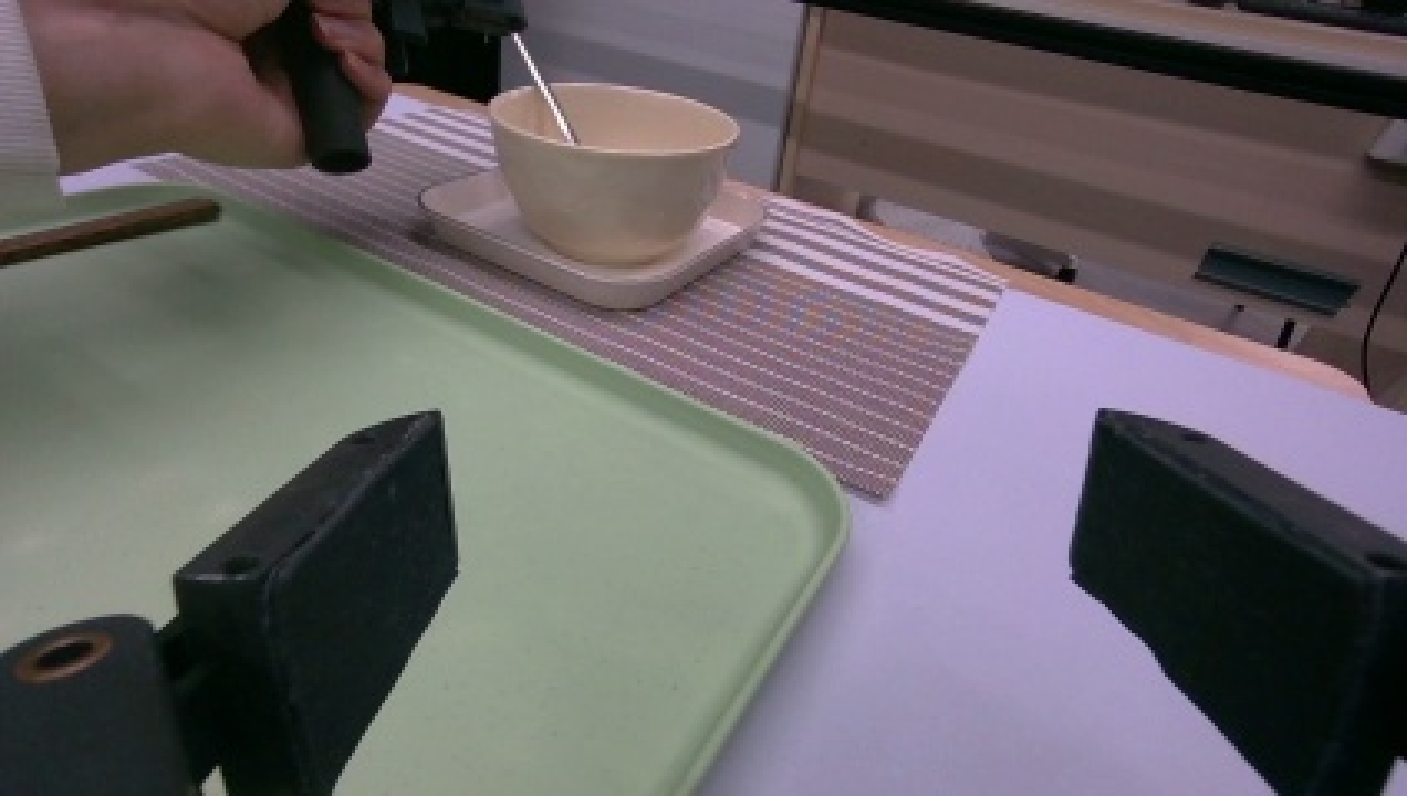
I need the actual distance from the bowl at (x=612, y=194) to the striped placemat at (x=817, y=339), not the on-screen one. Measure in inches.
4.5 inches.
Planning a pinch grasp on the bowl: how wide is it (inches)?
4.1 inches.
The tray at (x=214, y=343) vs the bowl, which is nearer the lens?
The tray.
